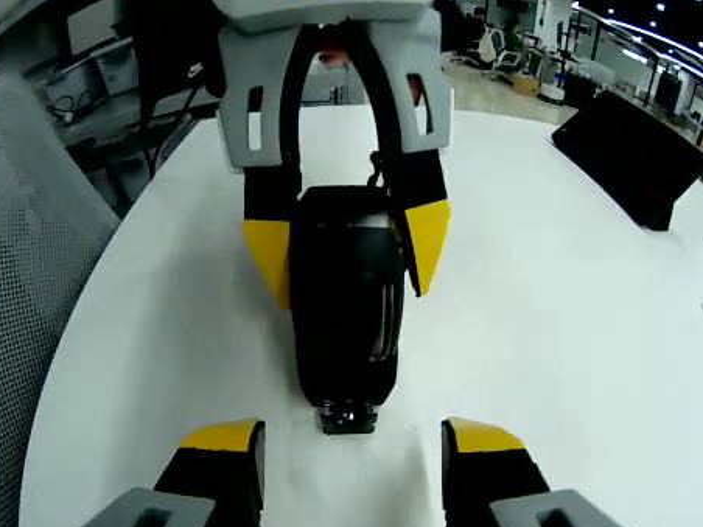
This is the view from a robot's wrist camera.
quick q: point (552, 356) farther from cam than point (433, 134)?
Options: Yes | No

Yes

Of point (573, 322) and point (108, 254), which has the smaller depth?
Options: point (108, 254) | point (573, 322)

point (573, 322)

What's the straight distance from point (552, 356) over to point (184, 179)?
Options: 36.5 cm | 11.9 cm | 20.9 cm

36.5 cm

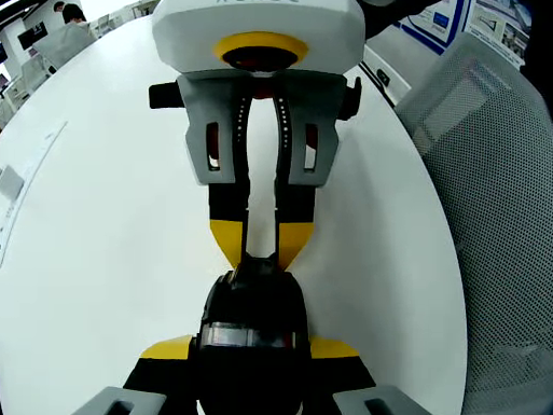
quick q: point (107, 147) farther from cam than point (315, 288)?
Options: No | Yes

Yes

Of point (341, 118) and point (316, 243), which has the smaller depth?
Options: point (341, 118) | point (316, 243)

point (341, 118)

What's the straight distance from point (327, 285) over to point (315, 288)?

1.0 cm

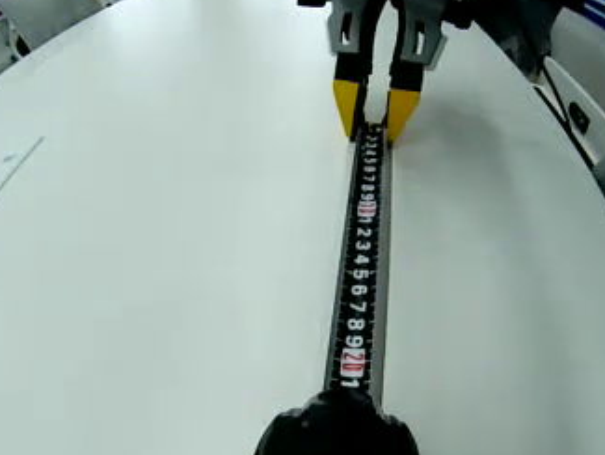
quick q: point (103, 435) farther from cam than point (95, 60)?
Options: No | Yes

No

Of point (309, 211) and point (341, 340), which has the smaller depth?
Options: point (309, 211) | point (341, 340)

point (341, 340)

What's the straight distance from point (341, 340) over to point (13, 323)?
Options: 39.8 cm | 21.5 cm | 73.6 cm

21.5 cm

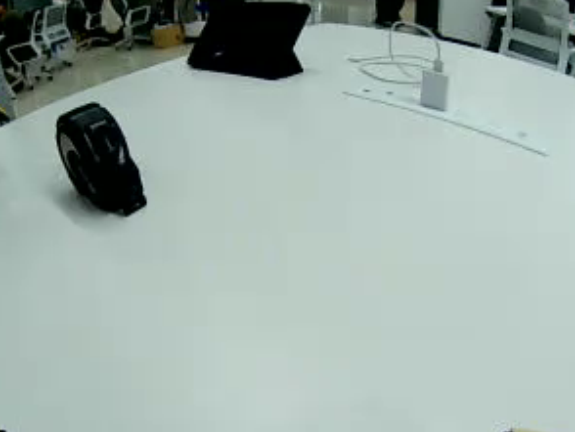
quick q: point (171, 243) farther from cam than point (501, 165)?
Options: No | Yes

No

Of point (85, 149) and point (311, 155), which has the smaller depth?
Options: point (85, 149) | point (311, 155)

point (85, 149)

What's the straight distance from point (171, 243) over to point (126, 51)?
Options: 326.5 cm | 515.2 cm

515.2 cm

